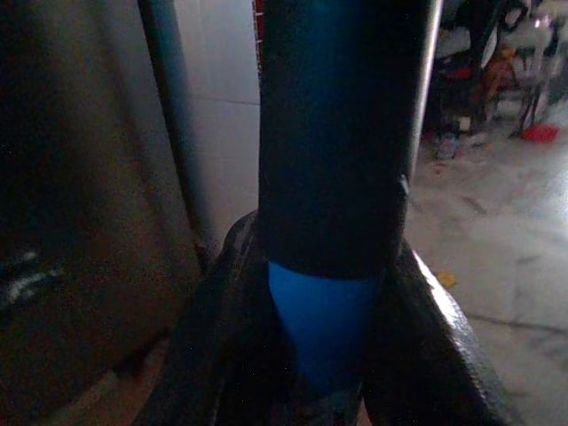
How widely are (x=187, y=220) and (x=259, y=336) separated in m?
1.022

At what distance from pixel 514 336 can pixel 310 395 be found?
3.979 feet

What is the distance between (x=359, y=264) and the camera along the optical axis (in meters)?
0.058

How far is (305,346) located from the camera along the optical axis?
6.3 centimetres

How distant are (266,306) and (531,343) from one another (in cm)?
122.4

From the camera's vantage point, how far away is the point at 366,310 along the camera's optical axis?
62mm

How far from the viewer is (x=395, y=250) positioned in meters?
0.062

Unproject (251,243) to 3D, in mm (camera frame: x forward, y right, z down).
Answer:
(69, -6, 7)

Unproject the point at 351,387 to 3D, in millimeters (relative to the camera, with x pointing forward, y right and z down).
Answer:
(68, 13, 34)

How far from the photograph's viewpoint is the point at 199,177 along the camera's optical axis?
3.568ft

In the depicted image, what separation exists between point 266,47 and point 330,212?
3.1 cm

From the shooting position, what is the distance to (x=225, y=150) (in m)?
0.949

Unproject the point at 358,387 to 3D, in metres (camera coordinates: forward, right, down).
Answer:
(0.069, 0.014, 0.034)

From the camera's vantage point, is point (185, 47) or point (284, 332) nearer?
point (284, 332)

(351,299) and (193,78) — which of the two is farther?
(193,78)

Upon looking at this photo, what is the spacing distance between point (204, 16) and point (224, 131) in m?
0.264

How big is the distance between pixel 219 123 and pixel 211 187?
215 mm

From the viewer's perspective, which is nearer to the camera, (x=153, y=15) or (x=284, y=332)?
(x=284, y=332)

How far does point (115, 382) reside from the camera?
3.216ft

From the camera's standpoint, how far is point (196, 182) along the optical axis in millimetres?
1111

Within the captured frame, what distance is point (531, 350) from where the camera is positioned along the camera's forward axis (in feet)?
3.235
